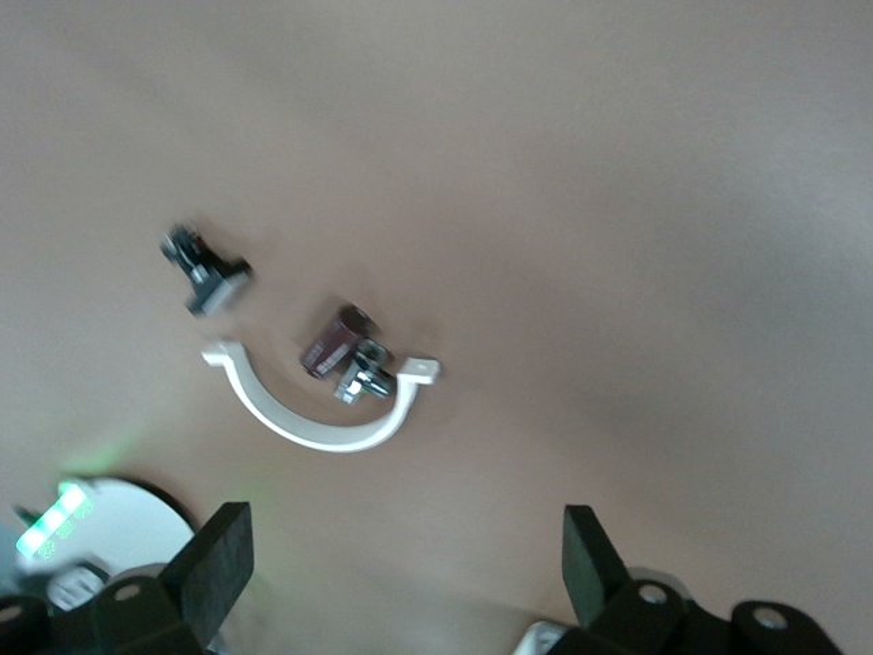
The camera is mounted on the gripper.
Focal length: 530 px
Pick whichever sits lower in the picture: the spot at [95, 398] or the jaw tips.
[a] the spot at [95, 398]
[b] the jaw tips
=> [b]
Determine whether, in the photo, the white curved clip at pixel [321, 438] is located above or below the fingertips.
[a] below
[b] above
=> [b]
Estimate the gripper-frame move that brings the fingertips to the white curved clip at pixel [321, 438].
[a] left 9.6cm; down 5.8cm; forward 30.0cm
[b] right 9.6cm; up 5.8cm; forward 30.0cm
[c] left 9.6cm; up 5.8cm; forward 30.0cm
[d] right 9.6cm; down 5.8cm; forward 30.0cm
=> [a]
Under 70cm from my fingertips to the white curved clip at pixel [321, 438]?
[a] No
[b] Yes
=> [b]
